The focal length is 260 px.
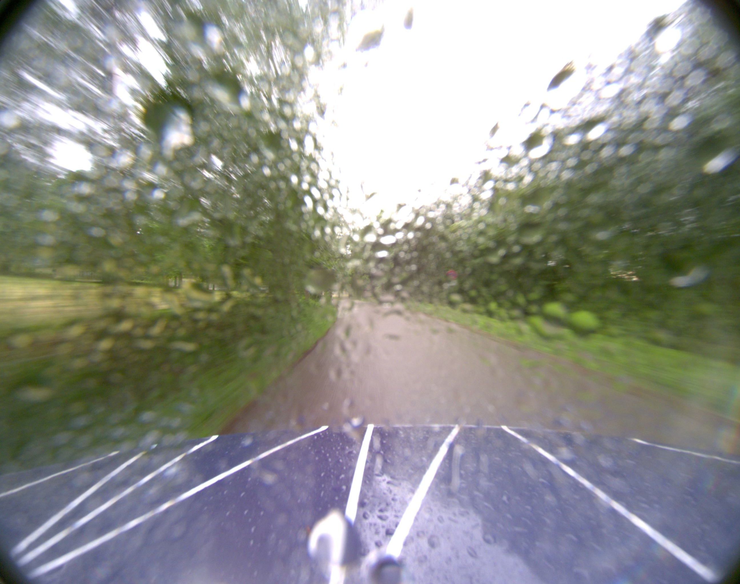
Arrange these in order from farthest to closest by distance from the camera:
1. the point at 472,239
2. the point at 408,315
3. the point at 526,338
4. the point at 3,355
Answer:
the point at 472,239
the point at 408,315
the point at 526,338
the point at 3,355

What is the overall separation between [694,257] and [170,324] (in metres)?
17.8

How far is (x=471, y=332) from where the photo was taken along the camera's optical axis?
1073cm

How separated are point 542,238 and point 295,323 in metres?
11.0

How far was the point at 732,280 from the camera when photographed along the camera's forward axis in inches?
337

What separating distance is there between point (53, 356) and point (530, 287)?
21.6 meters

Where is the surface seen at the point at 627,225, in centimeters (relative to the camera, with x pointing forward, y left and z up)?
(989, -974, 264)

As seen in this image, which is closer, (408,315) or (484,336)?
(484,336)

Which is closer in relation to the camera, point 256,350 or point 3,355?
point 3,355

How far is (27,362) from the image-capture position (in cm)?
476

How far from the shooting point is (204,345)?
7180 mm

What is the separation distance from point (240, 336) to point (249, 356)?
172cm

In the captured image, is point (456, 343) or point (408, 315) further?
point (408, 315)

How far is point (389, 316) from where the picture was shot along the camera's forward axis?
16.9 m

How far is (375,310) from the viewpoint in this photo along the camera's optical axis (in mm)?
22833

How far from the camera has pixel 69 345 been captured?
5.59 metres

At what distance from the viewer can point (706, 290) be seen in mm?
9154

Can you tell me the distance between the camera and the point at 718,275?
7523 millimetres

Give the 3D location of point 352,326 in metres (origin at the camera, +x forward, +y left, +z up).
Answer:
(12.83, 0.95, -1.54)

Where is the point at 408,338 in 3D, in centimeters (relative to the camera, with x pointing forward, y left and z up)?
(951, -137, -158)

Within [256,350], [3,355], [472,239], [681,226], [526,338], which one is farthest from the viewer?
[472,239]

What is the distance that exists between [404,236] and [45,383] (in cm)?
2786

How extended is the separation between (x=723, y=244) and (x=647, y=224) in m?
2.23
